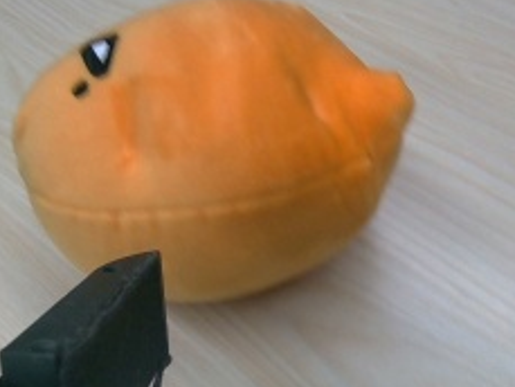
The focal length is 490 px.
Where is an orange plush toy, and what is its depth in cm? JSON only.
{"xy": [208, 133], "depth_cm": 14.6}
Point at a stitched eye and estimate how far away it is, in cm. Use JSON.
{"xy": [97, 52], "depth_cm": 16.0}
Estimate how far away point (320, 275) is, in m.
0.228
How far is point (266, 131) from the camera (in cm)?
14.9
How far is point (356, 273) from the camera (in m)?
0.228
